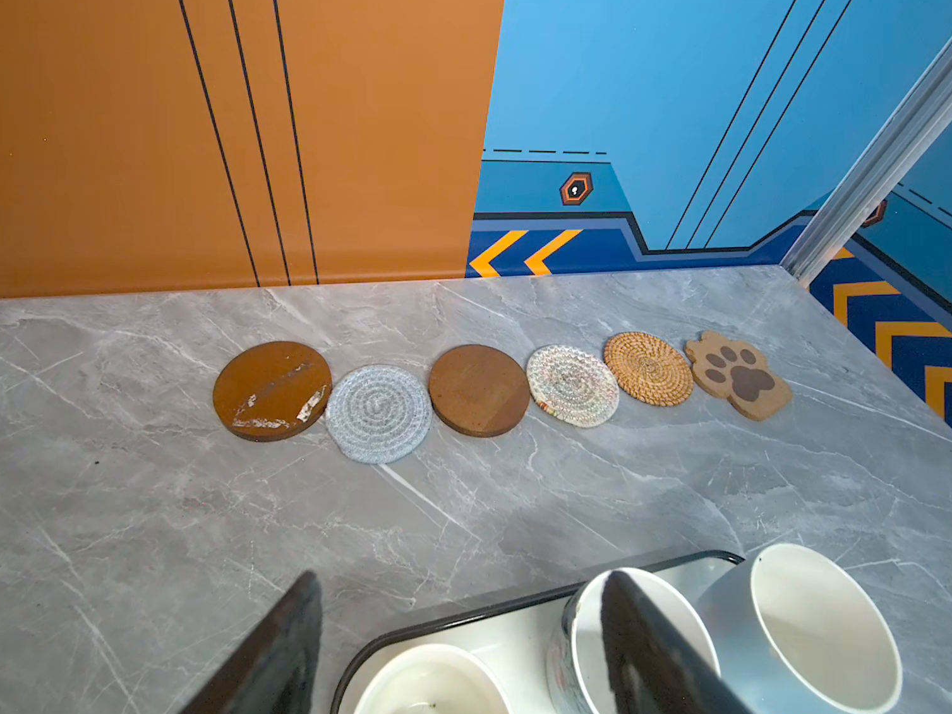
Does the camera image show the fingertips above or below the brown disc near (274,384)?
The fingertips appear below the brown disc near (274,384) in the camera image.

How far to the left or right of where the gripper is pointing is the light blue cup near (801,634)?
Looks like 9.2 inches right.

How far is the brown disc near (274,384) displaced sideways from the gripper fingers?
Close to 7.2 inches left.

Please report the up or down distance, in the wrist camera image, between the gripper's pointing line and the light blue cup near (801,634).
8.0 inches down.

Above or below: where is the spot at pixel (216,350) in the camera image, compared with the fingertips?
The spot at pixel (216,350) appears above the fingertips in the camera image.

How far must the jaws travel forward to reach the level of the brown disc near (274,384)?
12.0 inches forward.

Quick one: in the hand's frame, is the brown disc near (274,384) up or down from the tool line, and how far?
You'd move 4.9 inches down.

